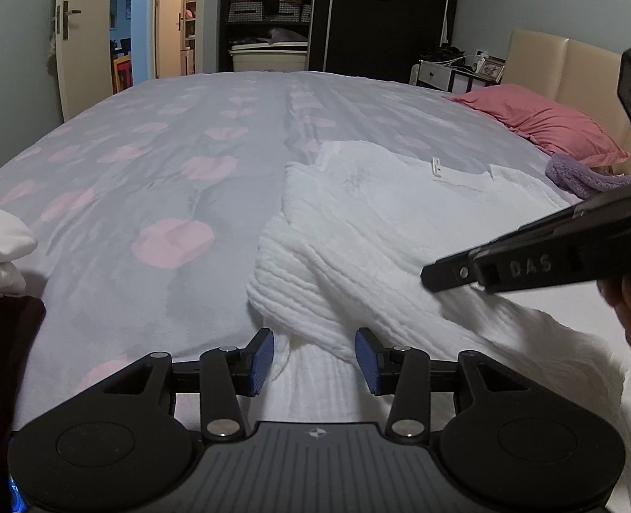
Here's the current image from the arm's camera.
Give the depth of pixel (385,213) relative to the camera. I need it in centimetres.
Estimated at 28.3 centimetres.
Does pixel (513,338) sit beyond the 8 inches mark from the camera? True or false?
False
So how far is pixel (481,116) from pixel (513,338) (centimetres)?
Around 115.1 centimetres.
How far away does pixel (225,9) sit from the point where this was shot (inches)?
Pixel (225,9) sits about 68.1 inches away.
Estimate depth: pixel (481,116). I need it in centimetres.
About 97.4 centimetres.
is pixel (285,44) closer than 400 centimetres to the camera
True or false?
True
